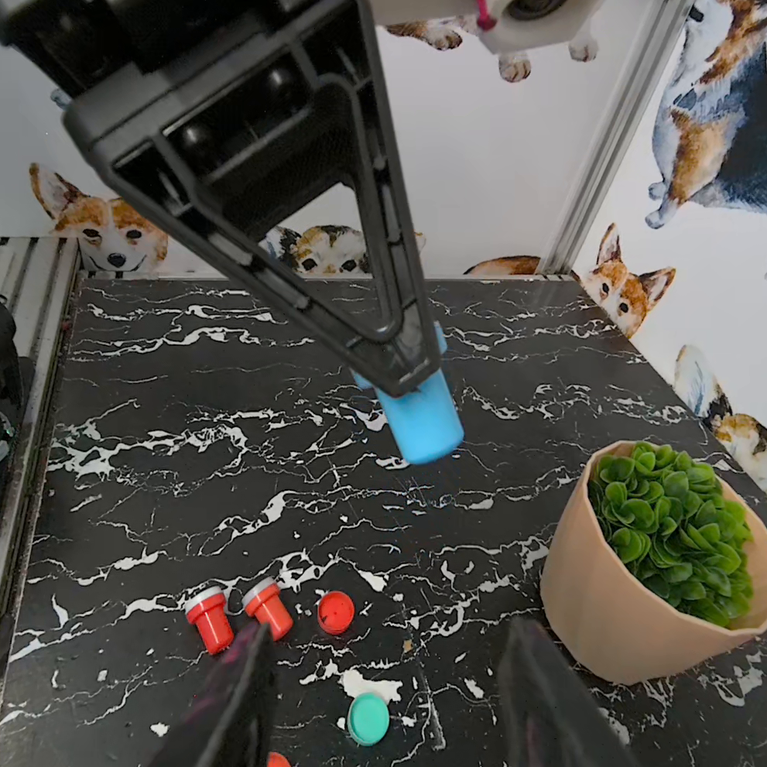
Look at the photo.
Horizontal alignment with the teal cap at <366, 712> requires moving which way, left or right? left
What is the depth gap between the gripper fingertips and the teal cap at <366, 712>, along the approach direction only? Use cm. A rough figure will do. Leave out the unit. 14
